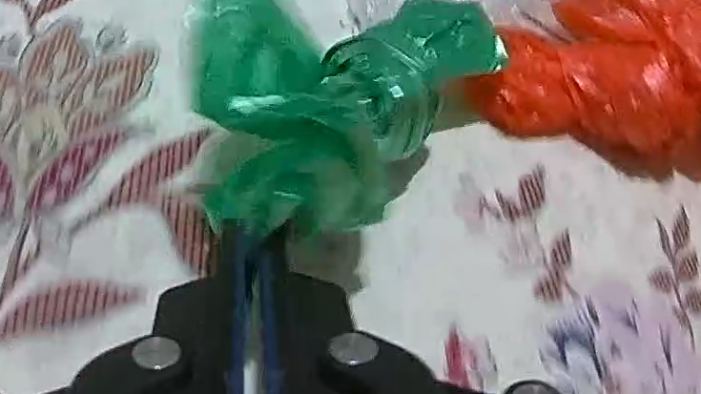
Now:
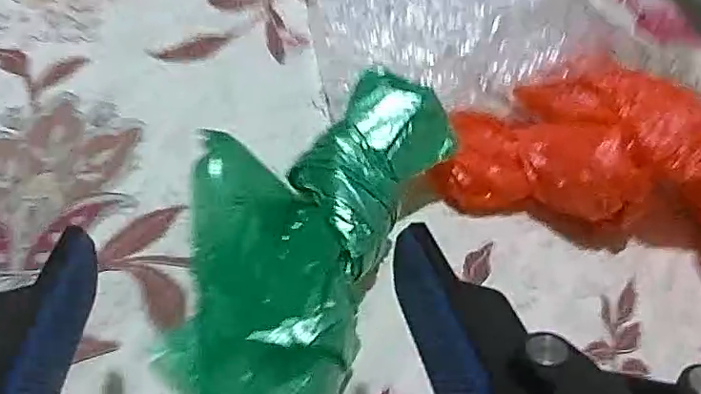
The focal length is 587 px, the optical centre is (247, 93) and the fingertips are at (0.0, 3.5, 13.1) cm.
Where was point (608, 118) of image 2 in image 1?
[653, 39]
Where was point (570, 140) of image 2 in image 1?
[615, 62]
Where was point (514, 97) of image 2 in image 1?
[552, 15]
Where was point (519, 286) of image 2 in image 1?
[578, 214]
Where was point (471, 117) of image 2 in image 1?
[512, 34]
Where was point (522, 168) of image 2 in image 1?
[566, 90]
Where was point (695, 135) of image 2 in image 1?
out of view
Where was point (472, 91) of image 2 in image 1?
[511, 4]
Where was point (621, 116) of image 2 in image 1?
[667, 37]
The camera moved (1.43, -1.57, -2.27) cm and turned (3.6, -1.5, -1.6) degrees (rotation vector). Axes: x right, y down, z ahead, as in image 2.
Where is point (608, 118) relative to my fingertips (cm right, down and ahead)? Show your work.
Match in image 1: (653, 39)
Lens distortion: too large to triangulate
Depth by eye ≈ 20.8 cm
Right of the camera ≈ 14.8 cm
Down from the camera ≈ 1.1 cm
Offset = (right, down, depth) - fingertips = (14.8, 1.1, 20.8) - (0.0, 3.5, 13.1) = (14.8, -2.4, 7.7) cm
Would closing now pinch that exact spot? no
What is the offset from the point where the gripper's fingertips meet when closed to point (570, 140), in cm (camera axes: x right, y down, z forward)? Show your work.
Match in image 1: (615, 62)
Lens distortion: too large to triangulate
Depth by eye ≈ 20.9 cm
Right of the camera ≈ 12.9 cm
Down from the camera ≈ 1.9 cm
Offset = (right, down, depth) - fingertips = (12.9, 1.9, 20.9) - (0.0, 3.5, 13.1) = (12.9, -1.6, 7.8) cm
Would closing now pinch that exact spot? no
